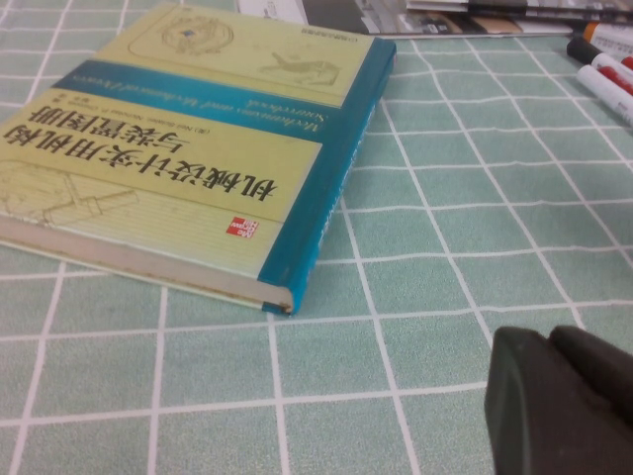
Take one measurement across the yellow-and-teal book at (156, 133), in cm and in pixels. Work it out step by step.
Real size ~ 19.2 cm
Endpoints: (29, 103), (344, 179)
Size in pixels = sqrt((344 - 29)**2 + (179 - 103)**2) = 324 px
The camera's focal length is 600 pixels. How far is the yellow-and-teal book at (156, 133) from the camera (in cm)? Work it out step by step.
Depth = focal length * real size / size in pixels = 600 * 19.2 / 324 = 35.6 cm
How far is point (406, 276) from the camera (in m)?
0.302
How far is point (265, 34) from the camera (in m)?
0.443
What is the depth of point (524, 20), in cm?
54.3
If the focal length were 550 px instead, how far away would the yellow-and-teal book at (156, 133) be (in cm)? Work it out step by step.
Depth = focal length * real size / size in pixels = 550 * 19.2 / 324 = 32.6 cm
